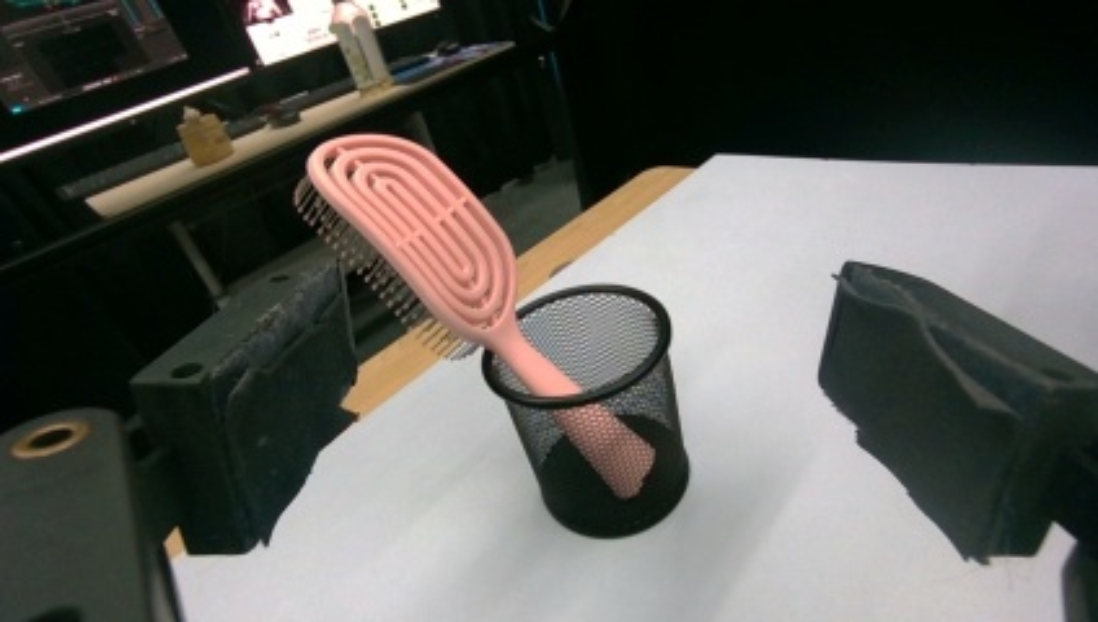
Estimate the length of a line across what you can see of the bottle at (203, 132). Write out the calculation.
Real size ≈ 8.1 cm
Edges: (182, 142), (222, 125)
Size in the image = sqrt((222 - 182)^2 + (142 - 125)^2) = 43 px
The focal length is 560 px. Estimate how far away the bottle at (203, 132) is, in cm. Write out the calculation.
Distance = focal length * real size / size in the image = 560 * 8.1 / 43 = 105.5 cm
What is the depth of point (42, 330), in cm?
128.3
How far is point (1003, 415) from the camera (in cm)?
6.5
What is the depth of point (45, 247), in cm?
82.7
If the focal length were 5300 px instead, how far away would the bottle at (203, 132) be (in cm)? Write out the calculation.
Distance = focal length * real size / size in the image = 5300 * 8.1 / 43 = 998.4 cm
